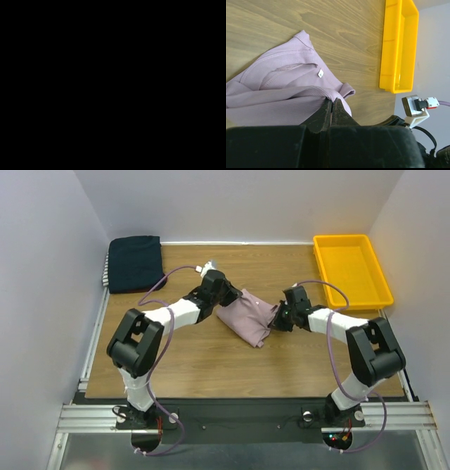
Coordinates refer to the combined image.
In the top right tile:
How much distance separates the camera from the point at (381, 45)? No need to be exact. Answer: 50 centimeters
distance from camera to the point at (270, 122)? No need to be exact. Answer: 18 centimeters
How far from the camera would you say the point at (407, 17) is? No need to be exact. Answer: 65 centimeters
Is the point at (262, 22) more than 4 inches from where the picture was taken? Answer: Yes
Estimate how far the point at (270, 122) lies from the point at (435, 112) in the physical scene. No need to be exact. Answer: 67 centimeters
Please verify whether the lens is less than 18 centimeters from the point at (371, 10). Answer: No
